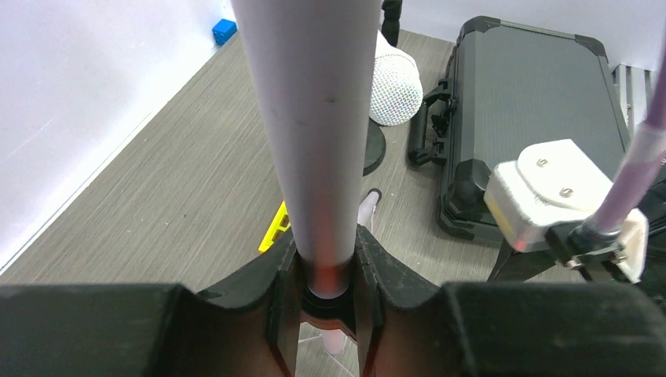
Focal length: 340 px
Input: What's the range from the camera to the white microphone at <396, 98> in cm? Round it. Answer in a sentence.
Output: It's roughly 23 centimetres from the lens.
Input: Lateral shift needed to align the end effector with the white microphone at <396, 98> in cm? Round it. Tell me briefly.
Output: Probably 5 centimetres right.
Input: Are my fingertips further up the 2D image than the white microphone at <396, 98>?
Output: No.
